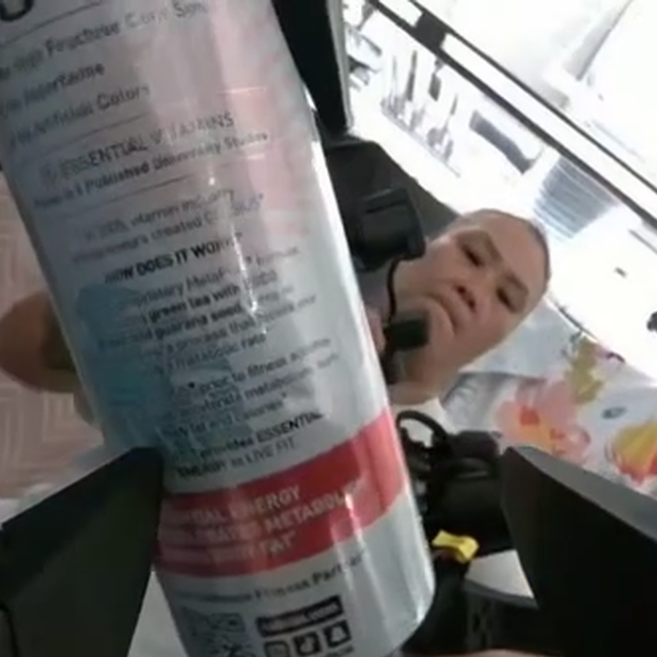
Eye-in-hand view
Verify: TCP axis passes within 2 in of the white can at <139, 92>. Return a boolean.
false
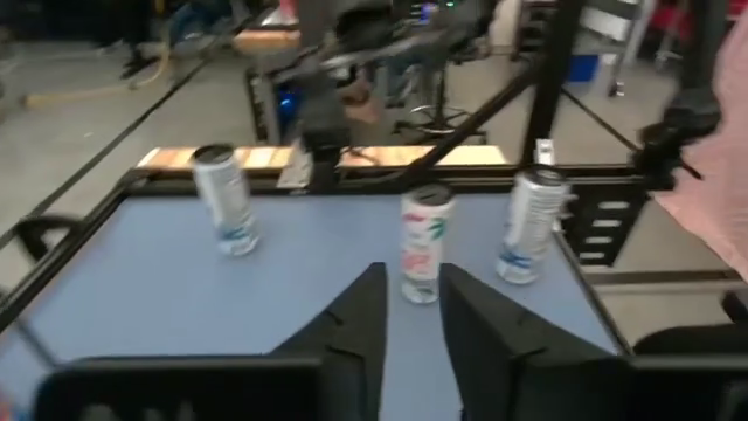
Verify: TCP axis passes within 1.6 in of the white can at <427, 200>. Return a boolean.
false
